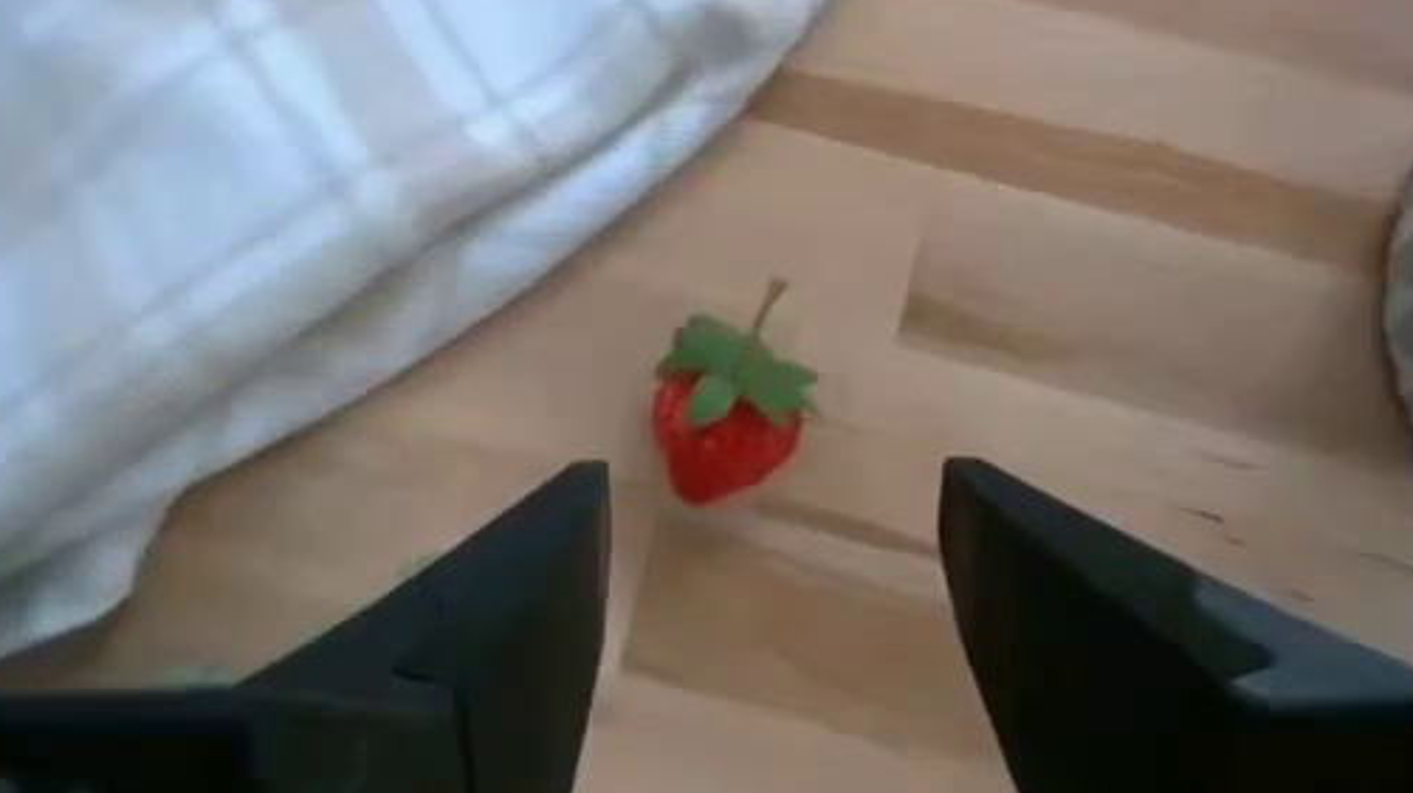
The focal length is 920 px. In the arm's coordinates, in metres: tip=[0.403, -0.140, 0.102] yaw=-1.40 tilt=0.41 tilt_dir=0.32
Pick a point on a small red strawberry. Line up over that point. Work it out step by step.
Small red strawberry: pixel (734, 396)
Where the gripper would land: (779, 447)
Gap right in the picture ≈ -0.009 m
Gap up in the picture ≈ 0.011 m
Picture right, in the arm's axes = (cos(yaw), sin(yaw)) = (cos(-1.40), sin(-1.40)) = (0.170, -0.985)
Picture up, in the arm's axes = (-sin(yaw), cos(yaw)) = (0.985, 0.170)
Move = gap right × picture right + gap up × picture up = -0.009 × (0.170, -0.985) + 0.011 × (0.985, 0.170) = (0.009, 0.011) m
Target = tip + move = (0.403, -0.140) + (0.009, 0.011) = (0.412, -0.129) m
Length of the move = √(0.009² + 0.011²) = 0.014 m
Lined up before the move (within 0.02 m)? 0.014 < 0.02, so yes
